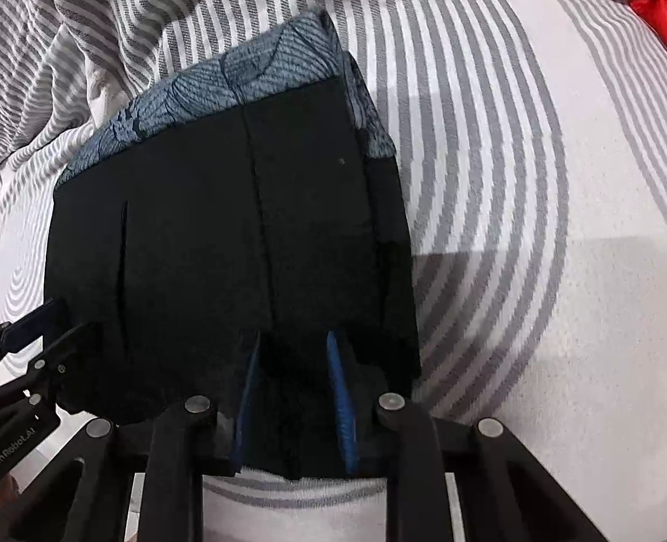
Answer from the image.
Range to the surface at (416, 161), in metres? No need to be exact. 0.17
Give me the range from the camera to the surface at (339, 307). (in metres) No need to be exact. 0.11
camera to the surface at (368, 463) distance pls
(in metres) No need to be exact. 0.06
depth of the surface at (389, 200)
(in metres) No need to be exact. 0.12
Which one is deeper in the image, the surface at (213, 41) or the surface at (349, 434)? surface at (213, 41)
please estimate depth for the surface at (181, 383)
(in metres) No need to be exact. 0.13
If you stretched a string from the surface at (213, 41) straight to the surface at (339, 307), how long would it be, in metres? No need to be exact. 0.24
